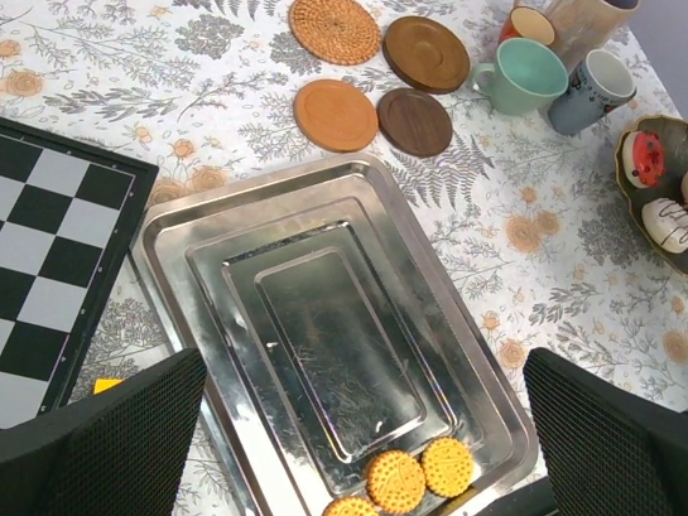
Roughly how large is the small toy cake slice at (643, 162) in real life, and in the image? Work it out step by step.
Physical span ≈ 6.7 cm
Endpoints: (643, 131), (643, 187)
Span in the image = 187 − 131 = 56 px
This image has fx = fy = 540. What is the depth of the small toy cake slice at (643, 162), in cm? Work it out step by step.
Distance from the camera = focal length × physical span ÷ span in the image = 540 × 6.7 ÷ 56 = 64.6 cm
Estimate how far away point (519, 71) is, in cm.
63.4
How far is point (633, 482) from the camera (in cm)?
9.1
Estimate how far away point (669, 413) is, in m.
0.096
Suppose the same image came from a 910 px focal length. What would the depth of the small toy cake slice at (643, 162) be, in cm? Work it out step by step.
Distance from the camera = focal length × physical span ÷ span in the image = 910 × 6.7 ÷ 56 = 108.9 cm
